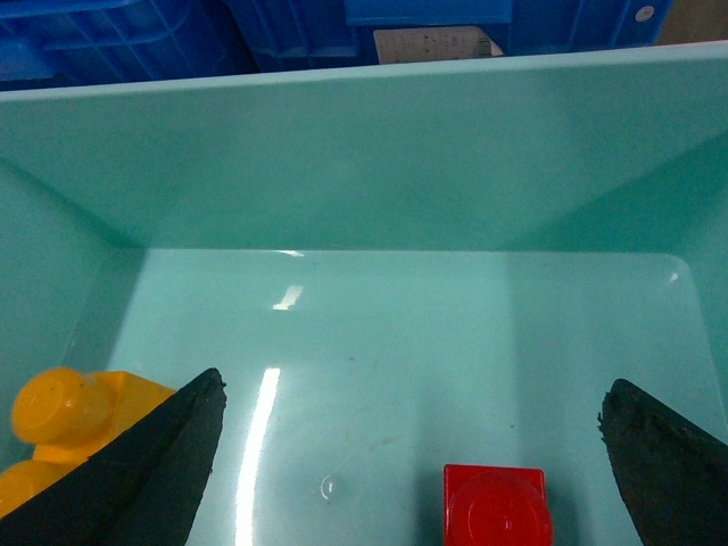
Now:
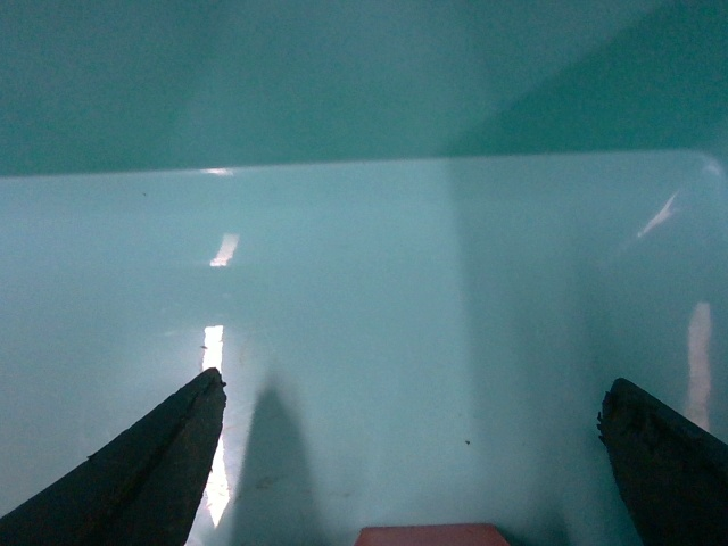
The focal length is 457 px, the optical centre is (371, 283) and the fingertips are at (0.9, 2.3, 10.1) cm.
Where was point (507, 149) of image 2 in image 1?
[545, 248]
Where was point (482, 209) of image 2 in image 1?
[527, 285]
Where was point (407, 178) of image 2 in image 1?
[479, 262]
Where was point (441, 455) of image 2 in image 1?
[494, 434]
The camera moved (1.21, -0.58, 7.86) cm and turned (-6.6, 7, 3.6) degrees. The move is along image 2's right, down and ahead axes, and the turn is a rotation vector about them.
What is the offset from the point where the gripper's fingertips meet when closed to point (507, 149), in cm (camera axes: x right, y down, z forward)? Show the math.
In image 1: (545, 248)
Lens distortion: small
With the camera's turn undone = (545, 248) rotated by (6.6, -7, -3.6) degrees = (482, 188)
Parallax in y = 188 − 149 = 39 px
Pixels from centre = 188 − 283 = -95 px
Depth = (focal length × move down − pixels from centre × move ahead) / parallax = (457 × (-0.58) − (-95) × 7.86) / 39 = (-265.06 − (-746.7)) / 39 = 481.64 / 39 = 12.3 cm
Right of the camera = (x − centre x) × depth / focal length = (507 − 371) × 12.3 / 457 = 3.7 cm
Down from the camera = (y − centre y) × depth / focal length = (149 − 283) × 12.3 / 457 = -3.6 cm
Offset = (right, down, depth) − fingertips = (3.7, -3.6, 12.3) − (0.9, 2.3, 10.1) = (2.8, -5.9, 2.2) cm
If I closed now, would that point be between the fingertips? no
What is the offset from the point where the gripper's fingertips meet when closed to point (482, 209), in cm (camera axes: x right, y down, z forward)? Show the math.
In image 1: (527, 285)
Lens distortion: small
With the camera's turn undone = (527, 285) rotated by (6.6, -7, -3.6) degrees = (466, 225)
Parallax in x = 466 − 482 = -16 px
Pixels from centre = 466 − 371 = 95 px
Depth = (focal length × move right − pixels from centre × move ahead) / parallax = (457 × 1.21 − 95 × 7.86) / (-16) = (552.97 − 746.7) / (-16) = -193.73 / (-16) = 12.1 cm
Right of the camera = (x − centre x) × depth / focal length = (482 − 371) × 12.1 / 457 = 2.9 cm
Down from the camera = (y − centre y) × depth / focal length = (209 − 283) × 12.1 / 457 = -2.0 cm
Offset = (right, down, depth) − fingertips = (2.9, -2.0, 12.1) − (0.9, 2.3, 10.1) = (2.0, -4.3, 2.0) cm
If I closed now, would that point be between the fingertips? no
